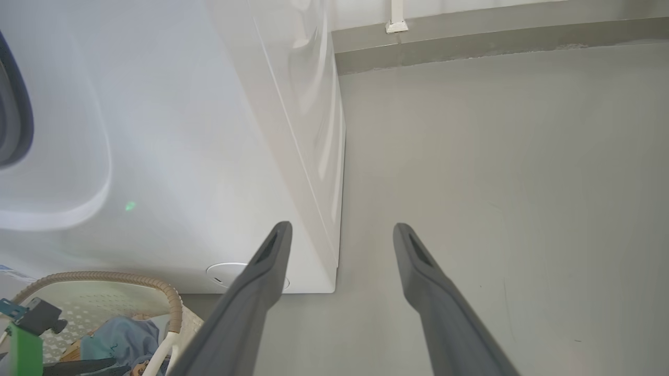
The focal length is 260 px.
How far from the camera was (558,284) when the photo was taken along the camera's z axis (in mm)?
331

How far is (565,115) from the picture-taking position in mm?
548

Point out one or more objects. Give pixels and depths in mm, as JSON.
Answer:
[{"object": "grey skirting strip", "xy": [496, 38], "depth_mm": 748}, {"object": "smooth grey floor", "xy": [496, 182], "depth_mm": 462}]

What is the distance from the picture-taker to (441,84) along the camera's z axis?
72.2cm

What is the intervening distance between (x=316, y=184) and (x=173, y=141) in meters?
0.146

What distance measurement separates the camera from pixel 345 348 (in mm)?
331

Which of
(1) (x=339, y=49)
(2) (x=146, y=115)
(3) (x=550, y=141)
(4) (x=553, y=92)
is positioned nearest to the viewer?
(2) (x=146, y=115)

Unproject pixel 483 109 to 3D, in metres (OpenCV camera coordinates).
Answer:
(0.363, -0.192, 0.611)

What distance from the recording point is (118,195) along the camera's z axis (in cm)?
20.5

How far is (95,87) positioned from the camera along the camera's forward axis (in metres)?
0.133

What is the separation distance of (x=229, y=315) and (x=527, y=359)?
0.375 meters

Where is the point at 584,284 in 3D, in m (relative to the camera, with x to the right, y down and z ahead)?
(0.332, 0.125, 0.325)

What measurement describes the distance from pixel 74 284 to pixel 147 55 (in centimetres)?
38.4

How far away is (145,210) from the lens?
22.0cm

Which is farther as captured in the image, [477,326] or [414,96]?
[414,96]

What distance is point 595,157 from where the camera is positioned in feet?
1.498

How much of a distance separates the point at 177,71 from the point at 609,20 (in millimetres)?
1116

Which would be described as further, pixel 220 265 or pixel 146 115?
pixel 220 265
